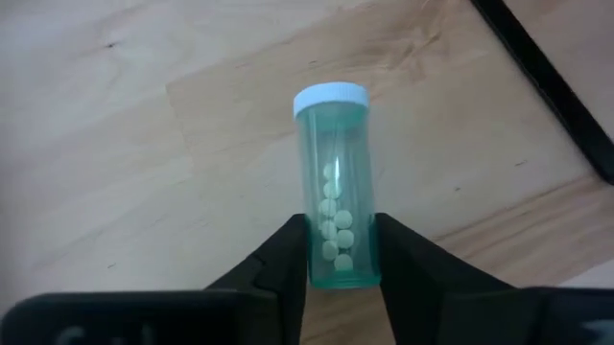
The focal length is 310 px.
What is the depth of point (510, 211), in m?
0.107
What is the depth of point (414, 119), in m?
0.117
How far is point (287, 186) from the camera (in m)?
0.113
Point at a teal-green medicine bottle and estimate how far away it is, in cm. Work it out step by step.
Location: (331, 103)
Edge pixels: (330, 82), (343, 288)
Apparent span = sqrt((343 - 330)^2 + (288 - 82)^2) = 206 px
Actual span ≈ 6.4 cm
Distance from the camera = focal length * actual span / apparent span = 310 * 6.4 / 206 = 9.6 cm
